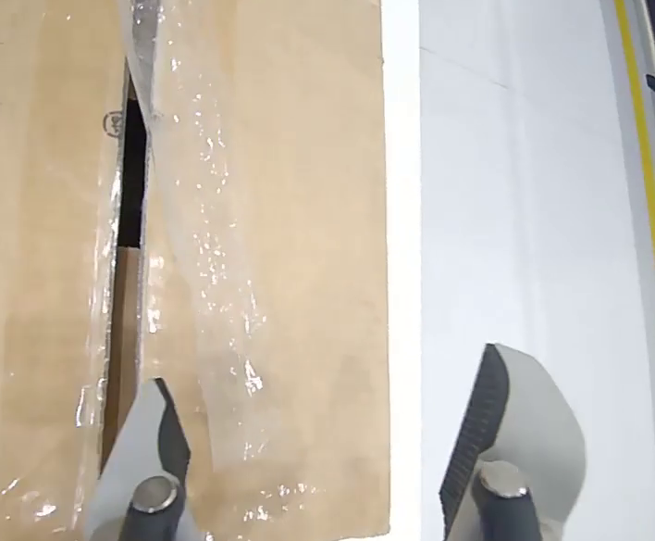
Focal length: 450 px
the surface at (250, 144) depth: 19 centimetres.
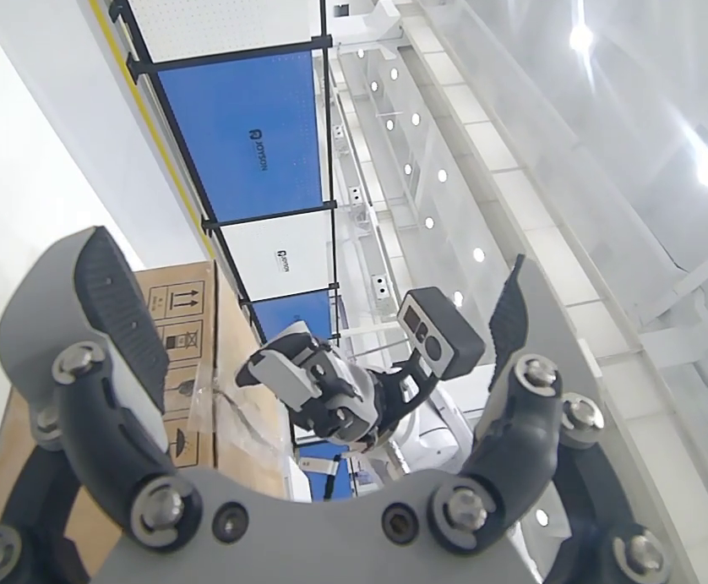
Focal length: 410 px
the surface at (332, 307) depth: 527 centimetres.
